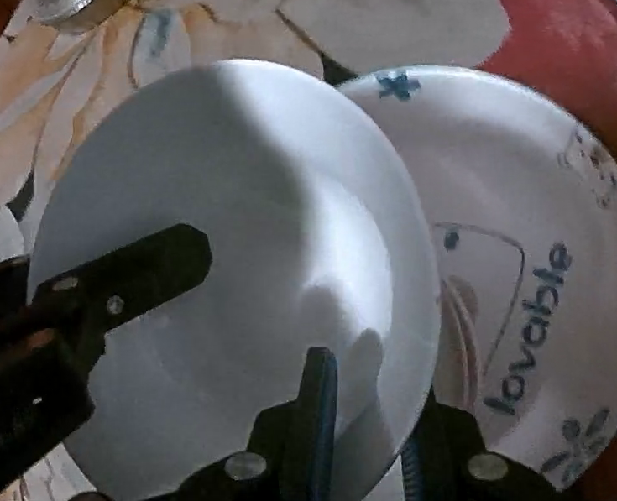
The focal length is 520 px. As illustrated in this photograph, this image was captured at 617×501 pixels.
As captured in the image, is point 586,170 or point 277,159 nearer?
point 277,159

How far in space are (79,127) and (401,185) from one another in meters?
0.34

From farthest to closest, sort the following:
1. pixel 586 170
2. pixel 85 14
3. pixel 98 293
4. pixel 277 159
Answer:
1. pixel 85 14
2. pixel 586 170
3. pixel 277 159
4. pixel 98 293

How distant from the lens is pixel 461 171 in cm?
21.1

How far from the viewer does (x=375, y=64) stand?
0.910 feet

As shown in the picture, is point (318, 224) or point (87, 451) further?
point (318, 224)

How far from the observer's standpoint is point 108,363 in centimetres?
14.9

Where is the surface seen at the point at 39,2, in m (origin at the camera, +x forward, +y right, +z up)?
(0.383, -0.249, 0.220)

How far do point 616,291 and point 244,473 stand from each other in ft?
0.49

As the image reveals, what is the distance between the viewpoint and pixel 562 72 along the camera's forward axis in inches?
9.22

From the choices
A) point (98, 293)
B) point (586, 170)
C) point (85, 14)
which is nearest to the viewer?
point (98, 293)

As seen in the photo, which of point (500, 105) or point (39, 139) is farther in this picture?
point (39, 139)

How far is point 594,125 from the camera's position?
223mm

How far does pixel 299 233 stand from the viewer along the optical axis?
6.10 inches

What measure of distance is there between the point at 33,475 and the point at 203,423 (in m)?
0.28

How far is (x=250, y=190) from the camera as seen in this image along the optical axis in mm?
156

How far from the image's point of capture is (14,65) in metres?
0.44

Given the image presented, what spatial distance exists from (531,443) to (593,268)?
0.236 feet

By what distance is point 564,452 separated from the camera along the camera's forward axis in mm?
158

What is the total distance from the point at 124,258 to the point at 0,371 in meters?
0.05

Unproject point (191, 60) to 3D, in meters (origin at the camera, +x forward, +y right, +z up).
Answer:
(0.333, -0.082, 0.130)

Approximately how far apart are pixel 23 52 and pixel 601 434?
0.55m

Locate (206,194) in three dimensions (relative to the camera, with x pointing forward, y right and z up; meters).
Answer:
(0.157, -0.031, 0.017)
